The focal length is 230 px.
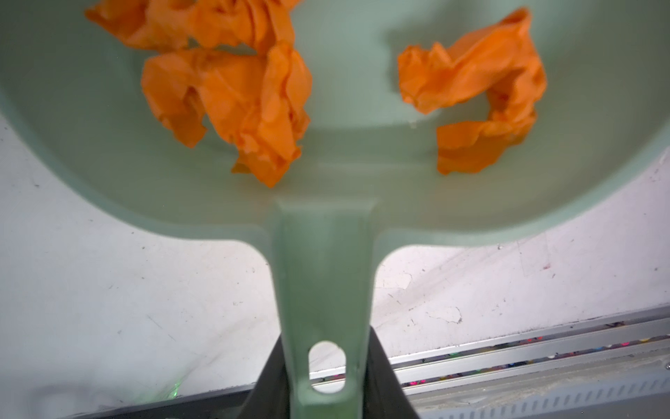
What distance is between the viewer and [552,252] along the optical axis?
0.166 m

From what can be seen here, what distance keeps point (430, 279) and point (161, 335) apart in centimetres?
20.7

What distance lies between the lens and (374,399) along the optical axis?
0.055 meters

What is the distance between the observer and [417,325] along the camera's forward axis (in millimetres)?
189

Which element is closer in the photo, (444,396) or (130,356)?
(130,356)

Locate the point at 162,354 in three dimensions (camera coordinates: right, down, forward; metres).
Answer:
(-0.135, 0.112, 0.190)

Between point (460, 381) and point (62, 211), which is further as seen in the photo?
point (460, 381)

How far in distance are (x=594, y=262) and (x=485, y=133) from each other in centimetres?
19.3

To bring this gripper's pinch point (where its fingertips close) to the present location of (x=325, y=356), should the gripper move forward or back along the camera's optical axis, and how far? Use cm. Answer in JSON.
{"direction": "back", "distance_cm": 1.8}

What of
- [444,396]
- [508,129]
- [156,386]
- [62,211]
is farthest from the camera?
[444,396]

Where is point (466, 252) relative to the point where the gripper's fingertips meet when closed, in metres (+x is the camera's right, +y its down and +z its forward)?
(0.095, -0.021, 0.068)

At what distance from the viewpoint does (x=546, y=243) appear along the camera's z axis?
0.162 metres

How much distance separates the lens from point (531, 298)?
18.3cm

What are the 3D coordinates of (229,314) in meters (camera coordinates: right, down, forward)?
(-0.074, 0.075, 0.175)

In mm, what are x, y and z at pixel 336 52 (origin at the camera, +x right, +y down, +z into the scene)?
(2, -47, 78)

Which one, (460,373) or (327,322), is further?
(460,373)

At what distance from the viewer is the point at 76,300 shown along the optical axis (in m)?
0.164

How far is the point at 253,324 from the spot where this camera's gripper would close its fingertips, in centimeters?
10.9

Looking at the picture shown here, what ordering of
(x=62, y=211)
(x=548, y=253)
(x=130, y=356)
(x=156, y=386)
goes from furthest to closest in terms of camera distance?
1. (x=156, y=386)
2. (x=130, y=356)
3. (x=548, y=253)
4. (x=62, y=211)

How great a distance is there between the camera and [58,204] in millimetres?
135

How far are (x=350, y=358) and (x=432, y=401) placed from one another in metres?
0.237

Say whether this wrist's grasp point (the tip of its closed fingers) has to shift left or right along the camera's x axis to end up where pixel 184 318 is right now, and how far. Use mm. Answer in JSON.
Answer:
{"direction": "left", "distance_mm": 106}

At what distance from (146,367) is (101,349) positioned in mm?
35

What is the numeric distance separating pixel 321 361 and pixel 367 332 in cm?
2.1

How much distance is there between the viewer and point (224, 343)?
0.187 metres

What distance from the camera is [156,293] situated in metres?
0.164

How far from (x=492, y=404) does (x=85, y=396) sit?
0.386 meters
